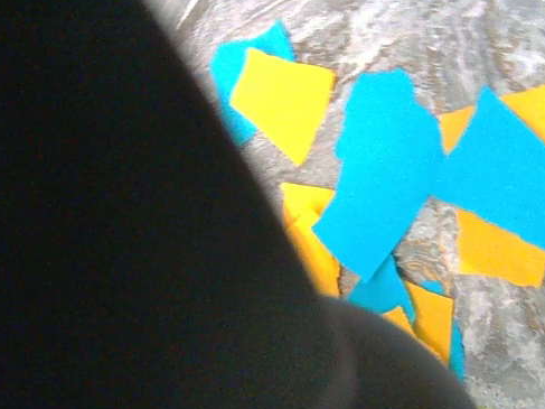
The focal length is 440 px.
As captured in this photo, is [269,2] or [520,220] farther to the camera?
[269,2]

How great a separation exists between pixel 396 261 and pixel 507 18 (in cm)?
11.0

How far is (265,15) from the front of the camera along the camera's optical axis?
263 millimetres

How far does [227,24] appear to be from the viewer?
0.935ft

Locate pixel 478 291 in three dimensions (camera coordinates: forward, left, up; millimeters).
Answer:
(175, -84, -36)

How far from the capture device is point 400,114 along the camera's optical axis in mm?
201

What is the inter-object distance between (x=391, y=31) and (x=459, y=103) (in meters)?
0.051

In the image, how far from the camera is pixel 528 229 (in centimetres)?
16.3

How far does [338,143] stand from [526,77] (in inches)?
3.43

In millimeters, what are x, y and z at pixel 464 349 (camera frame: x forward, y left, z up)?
(177, -80, -60)

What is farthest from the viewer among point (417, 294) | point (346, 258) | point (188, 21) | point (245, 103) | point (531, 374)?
point (188, 21)

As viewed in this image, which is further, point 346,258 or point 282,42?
point 282,42

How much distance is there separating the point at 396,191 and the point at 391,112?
0.037 meters

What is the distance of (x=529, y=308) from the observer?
0.533 feet

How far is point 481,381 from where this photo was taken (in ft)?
0.566

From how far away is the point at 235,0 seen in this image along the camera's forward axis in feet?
0.922

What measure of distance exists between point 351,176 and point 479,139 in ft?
0.203

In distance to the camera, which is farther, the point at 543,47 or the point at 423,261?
the point at 423,261

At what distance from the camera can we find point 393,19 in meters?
0.206

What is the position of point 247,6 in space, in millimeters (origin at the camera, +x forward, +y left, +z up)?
(274, 15, 123)

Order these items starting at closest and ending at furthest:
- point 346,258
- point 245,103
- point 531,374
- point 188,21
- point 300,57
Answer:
1. point 531,374
2. point 346,258
3. point 300,57
4. point 245,103
5. point 188,21

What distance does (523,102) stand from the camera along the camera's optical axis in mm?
166

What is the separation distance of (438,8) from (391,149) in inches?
2.52
